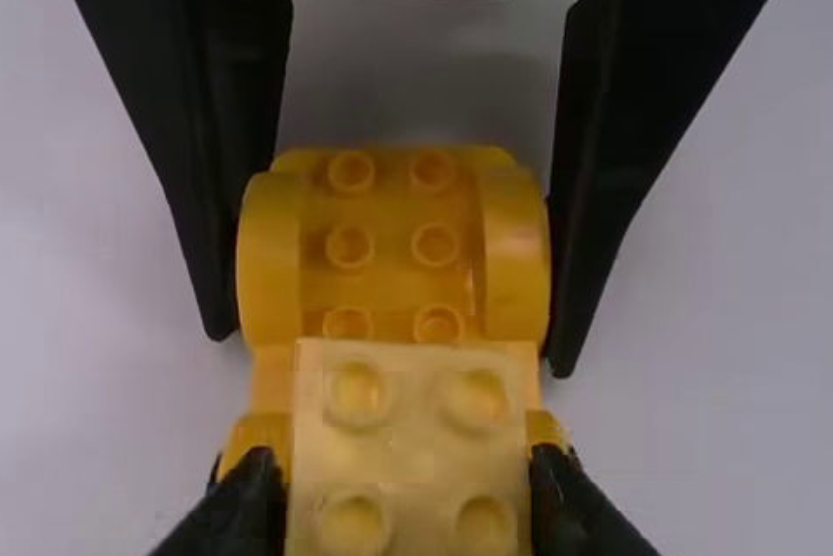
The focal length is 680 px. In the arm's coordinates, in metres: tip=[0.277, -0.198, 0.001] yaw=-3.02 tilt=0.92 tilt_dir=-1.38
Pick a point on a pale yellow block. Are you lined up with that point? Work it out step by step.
Pale yellow block: at (413, 487)
Spot straight below the gripper: (396, 485)
Gap right in the image ≈ 0.003 m
Gap up in the image ≈ -0.001 m
Image right, in the arm's axes = (cos(yaw), sin(yaw)) = (cos(-3.02), sin(-3.02)) = (-0.993, -0.121)
Image up, in the arm's axes = (-sin(yaw), cos(yaw)) = (0.121, -0.993)
Move = gap right · image right + gap up · image up = 0.003 · (-0.993, -0.121) + (-0.001) · (0.121, -0.993) = (-0.003, 0.001) m
New position = tip + move = (0.277, -0.198) + (-0.003, 0.001) = (0.274, -0.197) m
Length of the move = √((-0.003)² + 0.001²) = 0.003 m
Lined up (within 0.02 m)? 0.003 < 0.02, so yes
